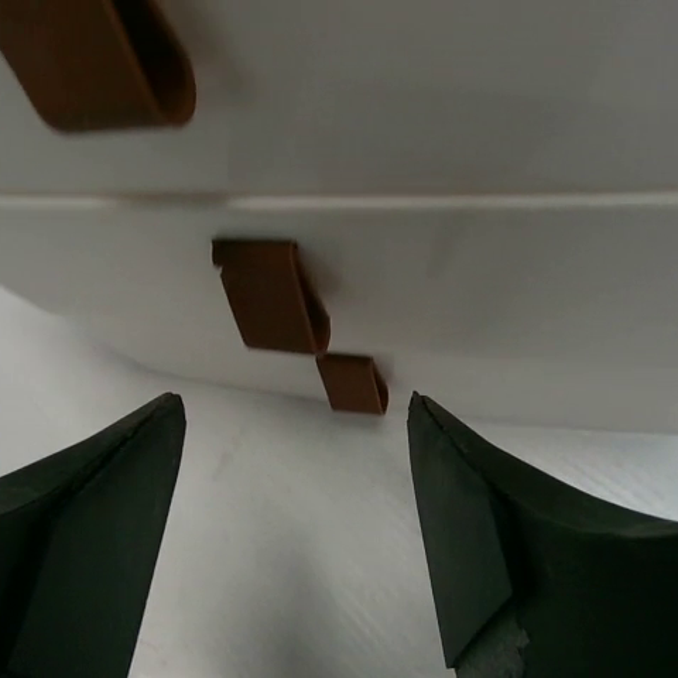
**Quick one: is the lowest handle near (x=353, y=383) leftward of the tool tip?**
No

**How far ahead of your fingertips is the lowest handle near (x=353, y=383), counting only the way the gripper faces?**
Around 3.0 centimetres

